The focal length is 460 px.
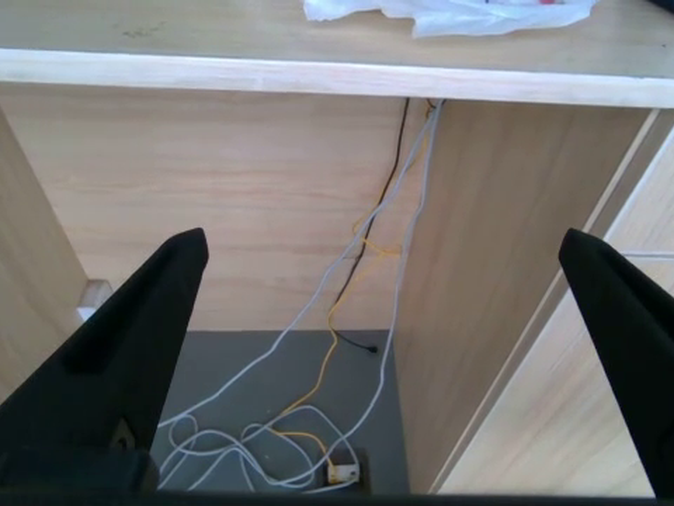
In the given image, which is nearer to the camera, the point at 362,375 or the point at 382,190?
the point at 382,190

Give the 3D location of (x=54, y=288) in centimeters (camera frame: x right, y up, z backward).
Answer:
(-57.0, -7.3, -94.4)

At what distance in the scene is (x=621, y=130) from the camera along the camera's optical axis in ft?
1.10

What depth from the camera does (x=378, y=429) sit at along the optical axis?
3.529ft

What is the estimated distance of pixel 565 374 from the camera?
512 millimetres

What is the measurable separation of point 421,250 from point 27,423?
2.857 ft

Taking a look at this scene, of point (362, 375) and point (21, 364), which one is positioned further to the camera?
point (362, 375)

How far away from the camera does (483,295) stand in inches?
23.62

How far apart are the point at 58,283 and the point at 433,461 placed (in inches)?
32.15

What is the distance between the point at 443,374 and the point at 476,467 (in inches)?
5.87

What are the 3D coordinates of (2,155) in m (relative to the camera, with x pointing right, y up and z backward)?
(-0.562, 0.164, -0.793)

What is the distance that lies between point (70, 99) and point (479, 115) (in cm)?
65.7

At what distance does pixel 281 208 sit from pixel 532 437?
0.61 meters

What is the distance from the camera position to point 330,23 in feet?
0.98

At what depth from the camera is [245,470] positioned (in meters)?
1.01

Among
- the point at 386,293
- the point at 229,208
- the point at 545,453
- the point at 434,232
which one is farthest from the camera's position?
the point at 386,293

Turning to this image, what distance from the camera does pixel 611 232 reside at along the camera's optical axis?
1.228ft

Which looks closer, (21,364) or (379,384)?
(21,364)

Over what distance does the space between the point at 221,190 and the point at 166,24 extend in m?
0.65

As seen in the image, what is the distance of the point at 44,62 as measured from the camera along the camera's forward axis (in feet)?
0.90

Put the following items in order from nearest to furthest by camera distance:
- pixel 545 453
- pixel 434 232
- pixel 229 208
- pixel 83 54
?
1. pixel 83 54
2. pixel 545 453
3. pixel 434 232
4. pixel 229 208

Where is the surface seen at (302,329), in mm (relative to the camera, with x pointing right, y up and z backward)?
(-92, -205, -1224)

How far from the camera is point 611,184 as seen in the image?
353 millimetres
